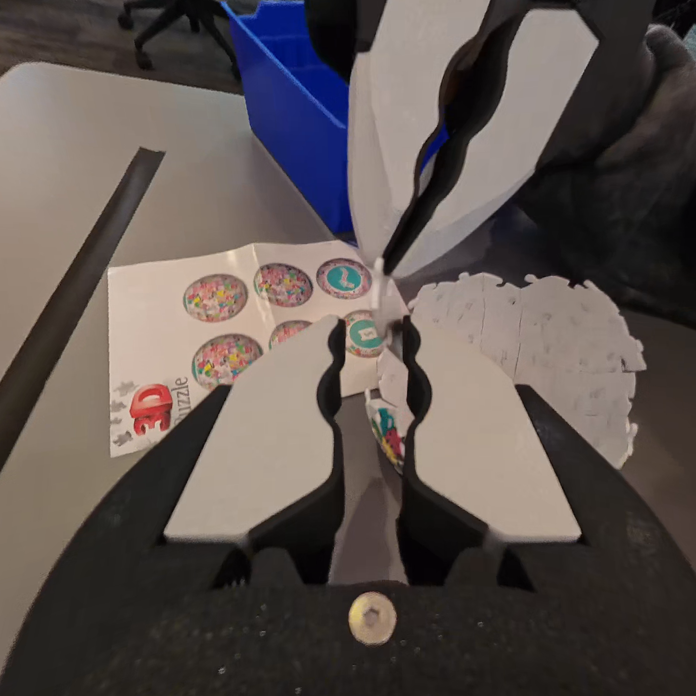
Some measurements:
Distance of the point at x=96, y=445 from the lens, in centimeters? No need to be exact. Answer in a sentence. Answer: The point at x=96, y=445 lies at roughly 23 centimeters from the camera.
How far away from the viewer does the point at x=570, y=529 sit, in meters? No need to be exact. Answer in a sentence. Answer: The distance between the lens and the point at x=570, y=529 is 0.06 meters.
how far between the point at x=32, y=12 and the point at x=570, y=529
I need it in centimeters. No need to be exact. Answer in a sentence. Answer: The 3D distance between the point at x=32, y=12 and the point at x=570, y=529 comes to 290 centimeters.
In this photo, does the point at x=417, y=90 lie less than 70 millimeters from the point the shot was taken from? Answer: Nope.
